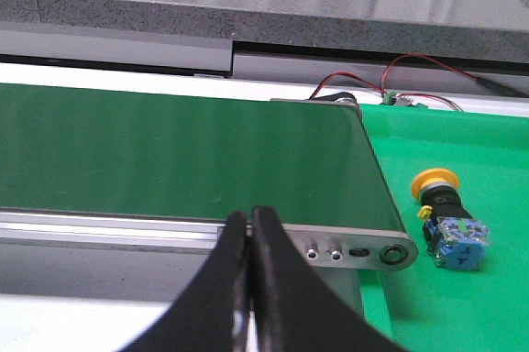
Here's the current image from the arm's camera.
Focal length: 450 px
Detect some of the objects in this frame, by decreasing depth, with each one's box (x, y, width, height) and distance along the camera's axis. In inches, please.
- orange ring: [411, 168, 49, 32]; 14.3 in
- blue and black connector: [412, 169, 78, 101]; 11.9 in

